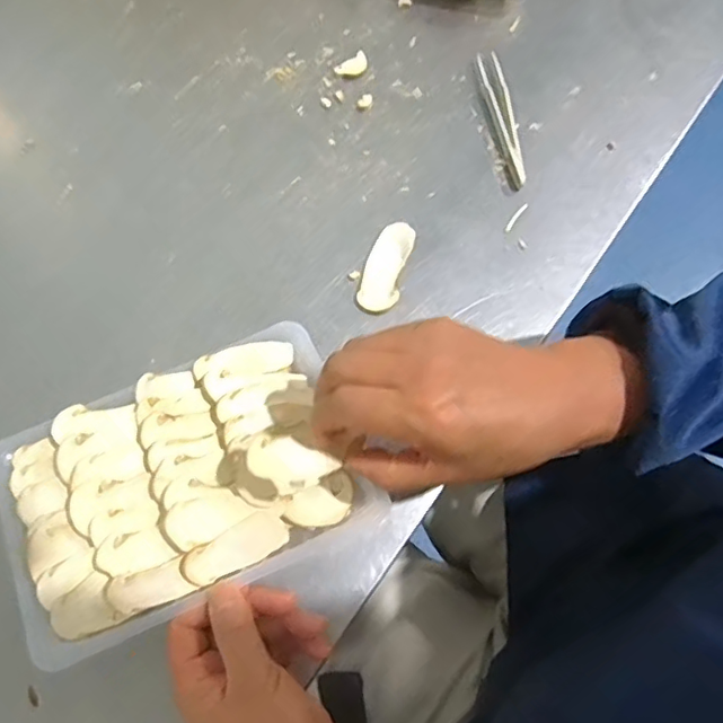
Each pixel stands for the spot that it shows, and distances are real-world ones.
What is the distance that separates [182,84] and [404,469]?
344mm

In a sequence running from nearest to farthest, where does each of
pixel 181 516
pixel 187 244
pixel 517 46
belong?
1. pixel 181 516
2. pixel 187 244
3. pixel 517 46

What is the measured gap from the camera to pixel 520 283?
45.7 centimetres

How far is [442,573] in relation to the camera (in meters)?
0.505

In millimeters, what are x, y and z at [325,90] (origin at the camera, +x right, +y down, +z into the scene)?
(-27, -197, 499)

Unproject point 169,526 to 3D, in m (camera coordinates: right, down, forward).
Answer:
(-0.106, 0.091, 0.342)

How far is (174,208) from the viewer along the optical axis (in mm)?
464

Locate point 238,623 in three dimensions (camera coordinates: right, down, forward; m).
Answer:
(-0.064, 0.136, 0.318)

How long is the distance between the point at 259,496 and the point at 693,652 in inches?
8.79

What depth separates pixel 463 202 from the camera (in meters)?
0.474

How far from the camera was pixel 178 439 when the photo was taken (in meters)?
0.372

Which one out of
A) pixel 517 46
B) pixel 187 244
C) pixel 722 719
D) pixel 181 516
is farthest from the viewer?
pixel 517 46

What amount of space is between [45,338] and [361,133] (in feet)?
0.871

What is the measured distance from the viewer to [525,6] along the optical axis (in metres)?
0.522

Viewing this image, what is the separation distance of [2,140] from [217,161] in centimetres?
15.2

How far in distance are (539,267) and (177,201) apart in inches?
10.18

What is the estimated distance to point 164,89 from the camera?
1.616 feet

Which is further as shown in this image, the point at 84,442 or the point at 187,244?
the point at 187,244

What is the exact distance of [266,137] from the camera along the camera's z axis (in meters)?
0.482

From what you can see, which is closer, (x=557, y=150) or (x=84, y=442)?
(x=84, y=442)

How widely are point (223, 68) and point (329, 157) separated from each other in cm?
10.7

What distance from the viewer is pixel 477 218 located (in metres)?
0.471

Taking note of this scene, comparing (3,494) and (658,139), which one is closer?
(3,494)
